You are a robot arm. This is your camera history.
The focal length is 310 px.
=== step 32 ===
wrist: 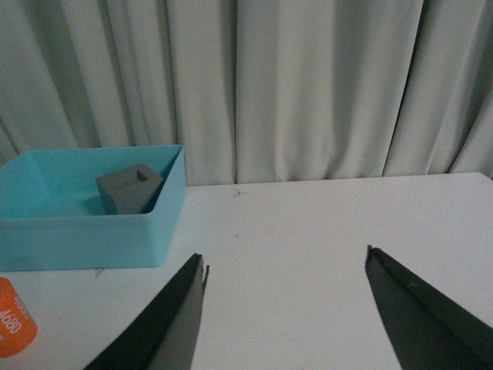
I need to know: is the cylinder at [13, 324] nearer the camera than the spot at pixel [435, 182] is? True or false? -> True
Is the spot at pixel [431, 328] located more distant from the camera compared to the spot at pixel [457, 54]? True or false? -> False
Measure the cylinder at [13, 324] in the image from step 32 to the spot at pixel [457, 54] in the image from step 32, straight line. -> I get 74.4 centimetres.
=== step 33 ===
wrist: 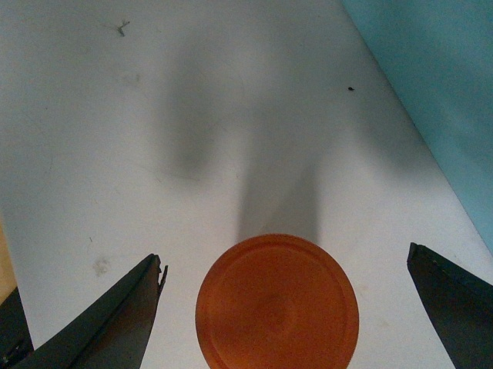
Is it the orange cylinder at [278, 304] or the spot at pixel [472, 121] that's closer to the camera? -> The orange cylinder at [278, 304], I think.
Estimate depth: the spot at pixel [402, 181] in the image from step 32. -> Roughly 65.4 centimetres.
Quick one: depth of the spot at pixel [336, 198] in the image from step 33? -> Maybe 16.8 centimetres.
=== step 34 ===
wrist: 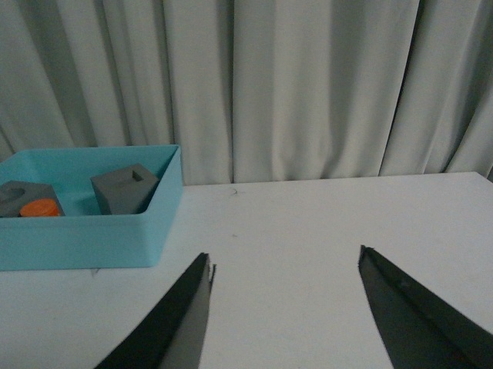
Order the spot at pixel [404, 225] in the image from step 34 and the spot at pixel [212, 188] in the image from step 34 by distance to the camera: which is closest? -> I'd say the spot at pixel [404, 225] in the image from step 34.
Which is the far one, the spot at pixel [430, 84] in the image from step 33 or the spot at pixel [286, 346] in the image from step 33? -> The spot at pixel [430, 84] in the image from step 33, it's more distant.
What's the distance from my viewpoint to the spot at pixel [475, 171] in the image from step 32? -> About 67.6 centimetres from the camera.
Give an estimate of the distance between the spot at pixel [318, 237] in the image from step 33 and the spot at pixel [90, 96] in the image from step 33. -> That's roughly 16.1 centimetres.
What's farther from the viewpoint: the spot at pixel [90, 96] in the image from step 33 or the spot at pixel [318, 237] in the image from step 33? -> The spot at pixel [90, 96] in the image from step 33, by depth.
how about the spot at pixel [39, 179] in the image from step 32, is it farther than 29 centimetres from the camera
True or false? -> True
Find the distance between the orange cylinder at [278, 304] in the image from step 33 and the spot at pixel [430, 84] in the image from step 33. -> Approximately 12.7 centimetres.
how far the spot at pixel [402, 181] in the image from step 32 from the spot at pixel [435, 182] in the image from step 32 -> Around 6.8 centimetres.
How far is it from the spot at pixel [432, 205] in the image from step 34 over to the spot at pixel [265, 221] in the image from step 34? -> That's roughly 32.0 centimetres.
